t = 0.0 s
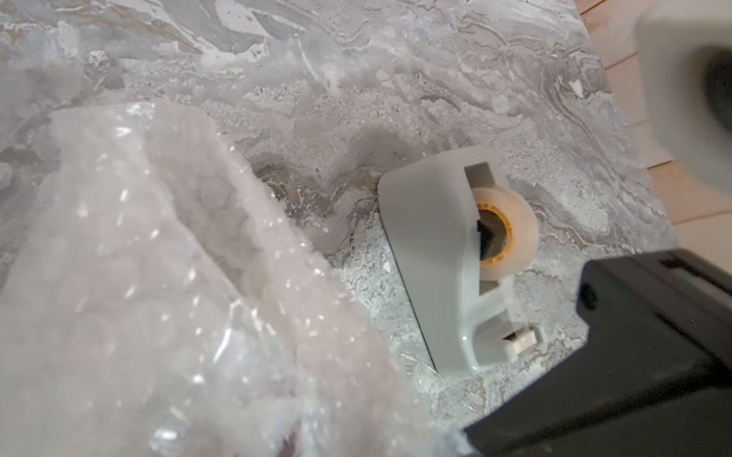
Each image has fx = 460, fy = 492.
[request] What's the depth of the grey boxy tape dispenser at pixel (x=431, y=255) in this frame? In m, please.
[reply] 0.265
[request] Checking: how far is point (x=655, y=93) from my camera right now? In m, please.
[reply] 0.092
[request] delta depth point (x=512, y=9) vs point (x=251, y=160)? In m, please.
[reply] 0.209
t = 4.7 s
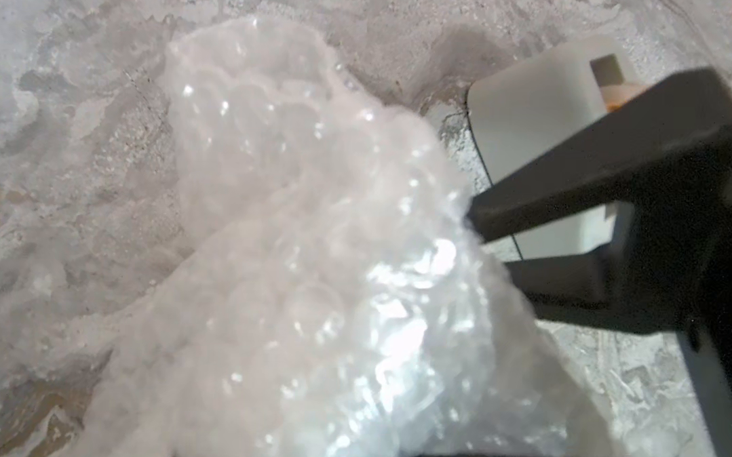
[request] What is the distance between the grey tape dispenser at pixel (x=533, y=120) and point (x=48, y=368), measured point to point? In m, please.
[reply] 0.214
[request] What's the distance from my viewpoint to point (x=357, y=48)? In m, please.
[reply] 0.210
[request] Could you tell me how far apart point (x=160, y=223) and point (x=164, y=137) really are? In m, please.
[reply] 0.029
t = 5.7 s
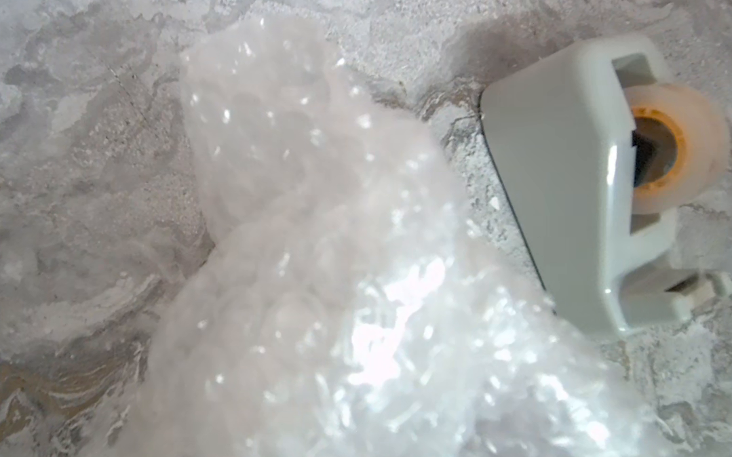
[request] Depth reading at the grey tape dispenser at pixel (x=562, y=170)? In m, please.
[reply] 0.211
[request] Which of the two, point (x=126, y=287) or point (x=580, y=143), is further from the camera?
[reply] point (x=580, y=143)
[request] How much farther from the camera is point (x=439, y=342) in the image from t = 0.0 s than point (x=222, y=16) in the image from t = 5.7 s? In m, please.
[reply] 0.106
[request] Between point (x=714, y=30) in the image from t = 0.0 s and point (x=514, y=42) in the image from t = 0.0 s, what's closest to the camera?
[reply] point (x=714, y=30) in the image from t = 0.0 s
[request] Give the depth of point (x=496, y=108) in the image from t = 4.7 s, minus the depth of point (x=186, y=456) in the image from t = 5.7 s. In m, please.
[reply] 0.169
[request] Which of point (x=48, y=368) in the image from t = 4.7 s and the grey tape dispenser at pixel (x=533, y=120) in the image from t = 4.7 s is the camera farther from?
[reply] grey tape dispenser at pixel (x=533, y=120) in the image from t = 4.7 s
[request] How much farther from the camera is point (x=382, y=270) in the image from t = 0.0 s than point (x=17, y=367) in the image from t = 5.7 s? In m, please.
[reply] 0.158
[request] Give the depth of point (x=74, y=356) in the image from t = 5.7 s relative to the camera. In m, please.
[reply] 0.126
